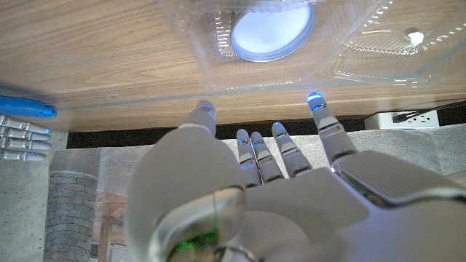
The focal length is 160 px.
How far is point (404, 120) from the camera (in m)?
0.433
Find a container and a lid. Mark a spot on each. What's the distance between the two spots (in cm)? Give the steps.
Container: pixel (191, 29), depth ≈ 19.0 cm
Lid: pixel (271, 32), depth ≈ 18.9 cm
Gap across the image ≈ 9.5 cm
Depth gap = 19.0 − 18.9 = 0.1 cm
Distance = √(gap across the image² + depth gap²) = √(9.5² + 0.1²) = 9.5 cm
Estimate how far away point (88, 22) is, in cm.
18.3
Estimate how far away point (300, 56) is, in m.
0.234
